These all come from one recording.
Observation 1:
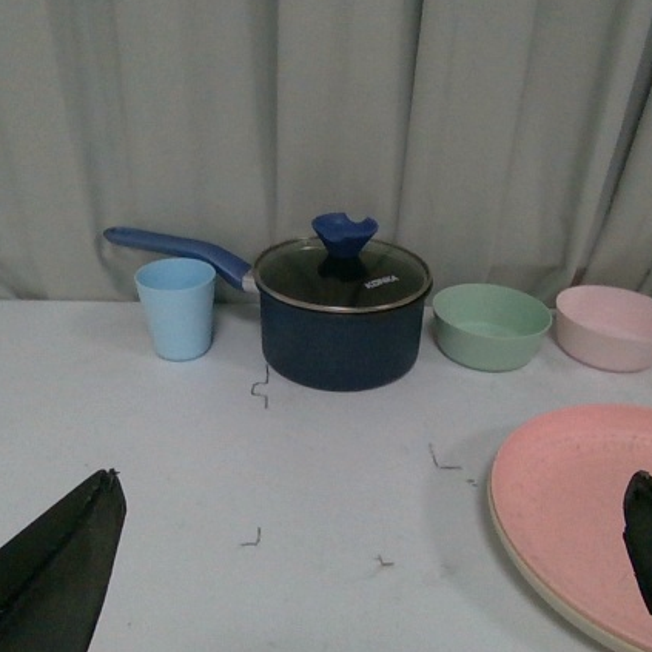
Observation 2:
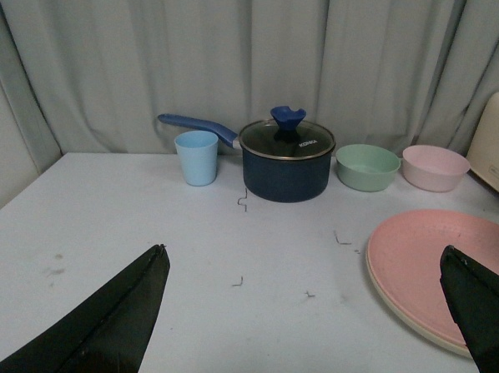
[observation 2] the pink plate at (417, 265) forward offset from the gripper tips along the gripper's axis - 0.242 m
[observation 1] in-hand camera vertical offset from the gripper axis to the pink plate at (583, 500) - 0.248 m down
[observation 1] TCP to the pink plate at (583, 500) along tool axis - 0.250 m
